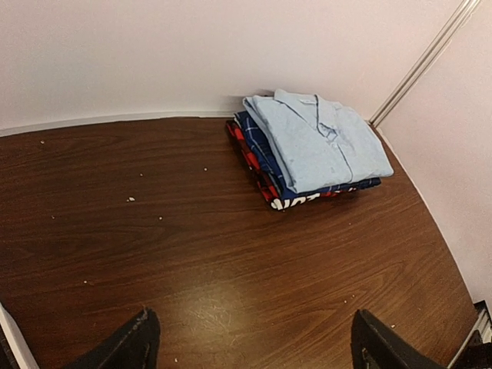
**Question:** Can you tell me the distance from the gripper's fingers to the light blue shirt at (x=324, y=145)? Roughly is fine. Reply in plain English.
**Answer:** That's about 15 inches.

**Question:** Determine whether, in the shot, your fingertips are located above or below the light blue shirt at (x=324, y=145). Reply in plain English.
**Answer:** The fingertips appear below the light blue shirt at (x=324, y=145) in the shot.

